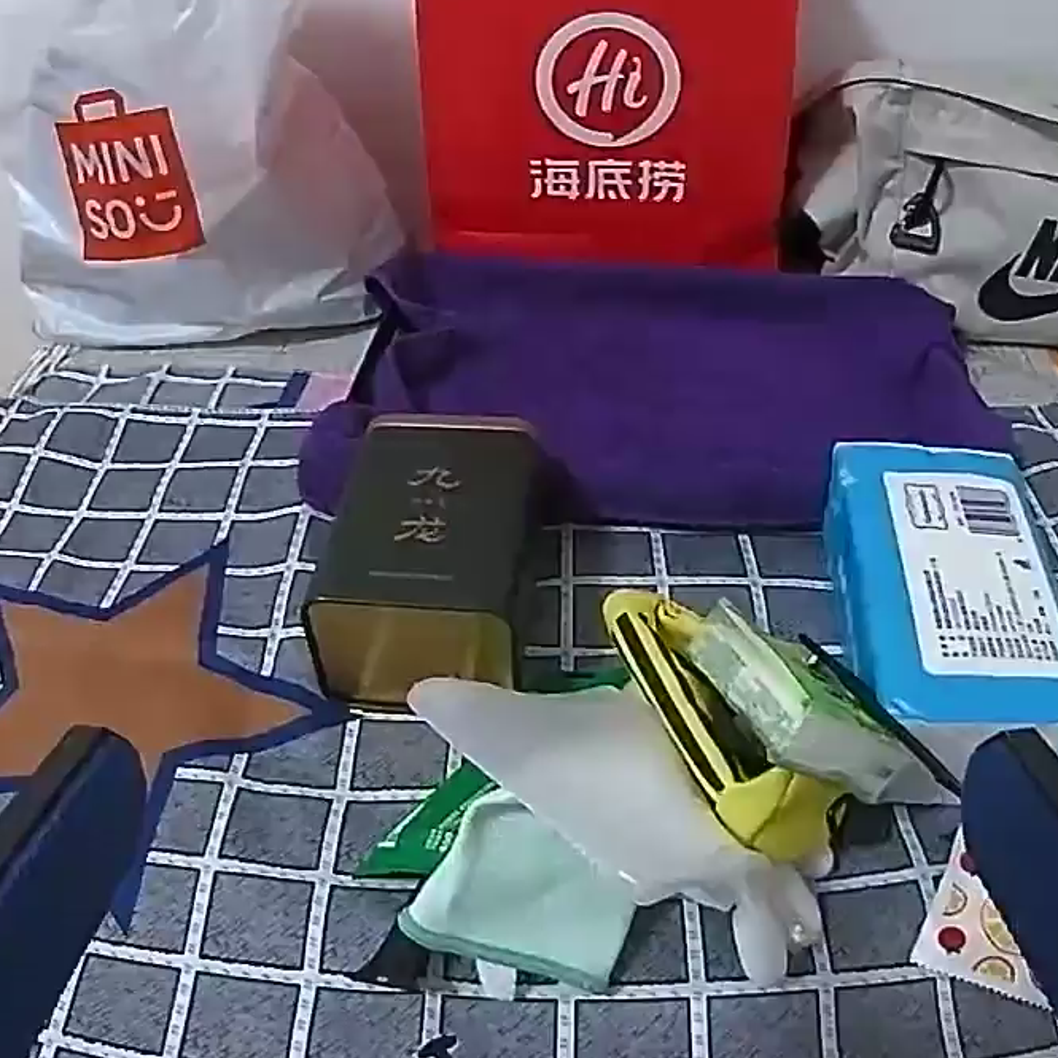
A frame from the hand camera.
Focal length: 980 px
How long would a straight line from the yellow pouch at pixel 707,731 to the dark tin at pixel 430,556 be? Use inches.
5 in
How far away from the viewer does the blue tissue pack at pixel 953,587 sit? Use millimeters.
358 mm
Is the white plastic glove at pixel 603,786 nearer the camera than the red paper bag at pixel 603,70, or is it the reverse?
the white plastic glove
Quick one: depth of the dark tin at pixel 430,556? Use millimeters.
366 mm
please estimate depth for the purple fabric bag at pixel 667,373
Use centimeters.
58 cm
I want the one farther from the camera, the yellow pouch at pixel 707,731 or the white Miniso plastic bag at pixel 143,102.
the white Miniso plastic bag
